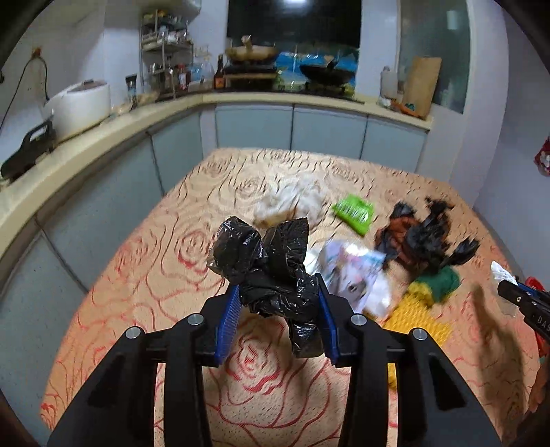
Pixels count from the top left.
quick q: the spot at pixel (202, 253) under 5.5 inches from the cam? no
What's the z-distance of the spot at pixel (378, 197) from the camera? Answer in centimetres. about 35 centimetres
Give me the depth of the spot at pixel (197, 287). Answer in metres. about 0.20 metres
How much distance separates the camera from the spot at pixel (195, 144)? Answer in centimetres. about 89 centimetres
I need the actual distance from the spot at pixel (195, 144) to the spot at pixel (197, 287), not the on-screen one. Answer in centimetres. about 88 centimetres
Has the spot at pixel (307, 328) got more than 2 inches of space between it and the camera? yes
